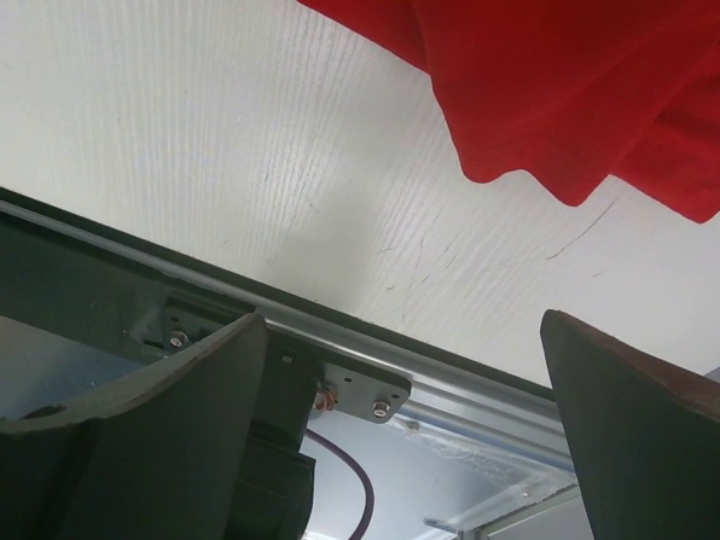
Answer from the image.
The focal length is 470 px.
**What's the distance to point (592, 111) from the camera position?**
roughly 18.2cm

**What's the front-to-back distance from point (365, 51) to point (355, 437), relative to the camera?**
roughly 27.5cm

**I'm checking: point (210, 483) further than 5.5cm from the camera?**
yes

